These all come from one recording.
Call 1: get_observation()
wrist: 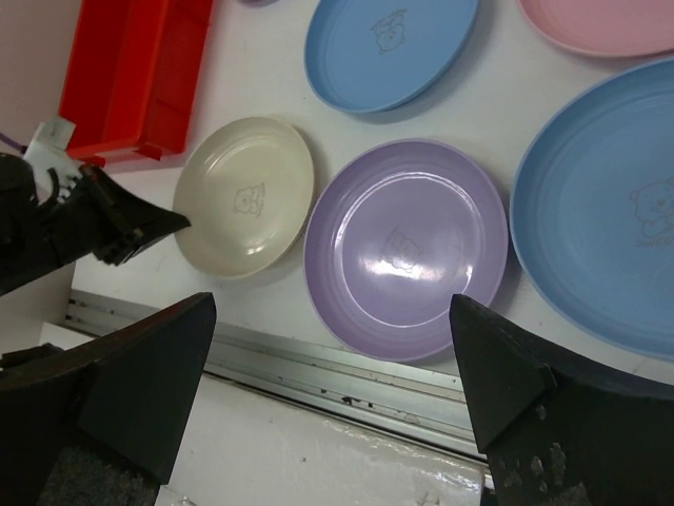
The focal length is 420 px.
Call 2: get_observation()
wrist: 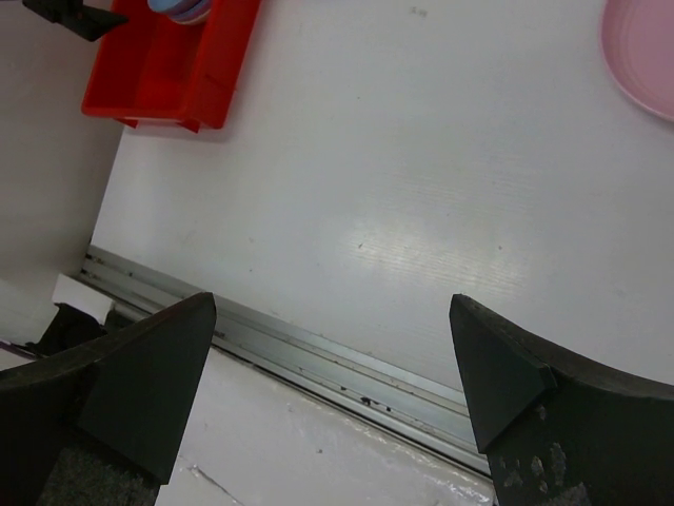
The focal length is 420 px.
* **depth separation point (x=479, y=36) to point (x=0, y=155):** 0.238 m
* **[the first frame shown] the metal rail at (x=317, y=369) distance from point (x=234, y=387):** 0.115 m
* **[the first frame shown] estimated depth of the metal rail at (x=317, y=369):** 0.422 m
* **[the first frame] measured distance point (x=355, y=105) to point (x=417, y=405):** 0.302 m
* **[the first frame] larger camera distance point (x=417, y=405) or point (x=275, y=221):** point (x=275, y=221)
